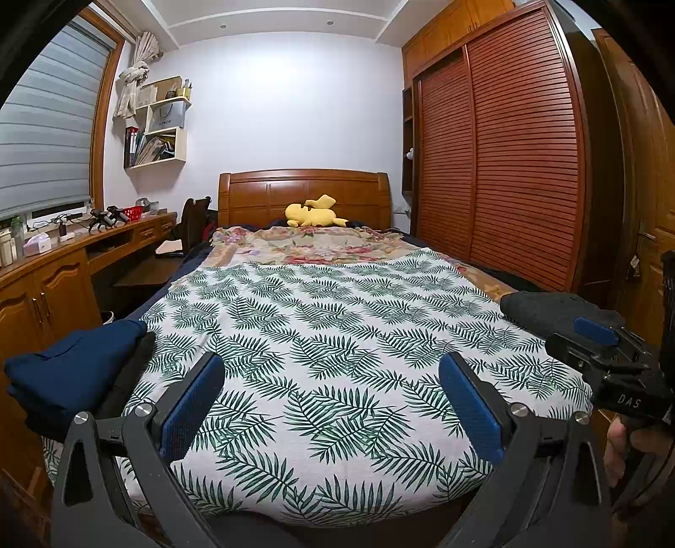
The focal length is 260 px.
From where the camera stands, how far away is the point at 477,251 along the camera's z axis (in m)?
1.204

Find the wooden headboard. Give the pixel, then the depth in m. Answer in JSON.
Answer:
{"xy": [304, 190], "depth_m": 1.986}

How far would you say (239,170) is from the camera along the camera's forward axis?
6.279 feet

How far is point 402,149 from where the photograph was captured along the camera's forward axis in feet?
6.813

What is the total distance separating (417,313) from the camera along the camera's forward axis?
0.733m

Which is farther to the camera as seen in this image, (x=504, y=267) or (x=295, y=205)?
(x=295, y=205)

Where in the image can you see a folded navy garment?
[72, 363]

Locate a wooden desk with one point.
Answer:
[85,253]

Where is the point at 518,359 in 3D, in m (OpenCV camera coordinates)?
(0.436, 0.171, 0.468)

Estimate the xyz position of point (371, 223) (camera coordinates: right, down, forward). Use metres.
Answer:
(0.351, -0.520, 2.140)

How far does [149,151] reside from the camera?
153.1 centimetres

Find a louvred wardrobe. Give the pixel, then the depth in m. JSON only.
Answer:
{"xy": [506, 169], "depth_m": 0.909}

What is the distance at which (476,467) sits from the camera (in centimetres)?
25.1

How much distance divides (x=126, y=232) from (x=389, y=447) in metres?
1.692

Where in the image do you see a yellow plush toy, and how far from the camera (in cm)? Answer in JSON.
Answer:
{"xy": [314, 213], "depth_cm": 187.4}

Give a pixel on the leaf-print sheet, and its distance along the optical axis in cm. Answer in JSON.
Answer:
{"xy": [329, 321], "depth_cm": 69.1}

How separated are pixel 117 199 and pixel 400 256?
86.24 inches

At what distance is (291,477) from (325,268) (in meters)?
0.932

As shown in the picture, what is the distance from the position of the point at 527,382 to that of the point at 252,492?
1.692 ft

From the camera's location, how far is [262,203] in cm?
194.6

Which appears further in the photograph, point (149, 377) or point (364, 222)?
point (364, 222)

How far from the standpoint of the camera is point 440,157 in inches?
57.55

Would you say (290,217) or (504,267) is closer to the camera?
(504,267)
